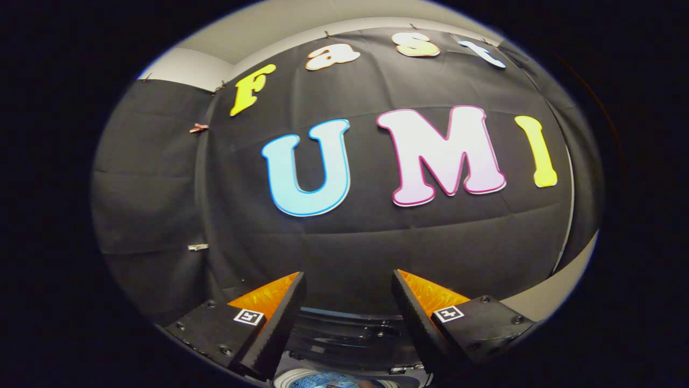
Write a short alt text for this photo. Fisheye view of colorful letters spelling "Fast UMI" on a black cloth, with two gripper fingers below.
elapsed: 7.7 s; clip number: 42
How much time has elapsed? 7.7 s
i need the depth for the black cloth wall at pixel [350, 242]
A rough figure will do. Approximately 46 centimetres.
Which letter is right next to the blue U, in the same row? The pink-edged M is next to the blue U.
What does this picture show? It shows a round wide-angle view of a gripper's two black and orange fingers in front of a dark cloth backdrop with large colorful letters on it.
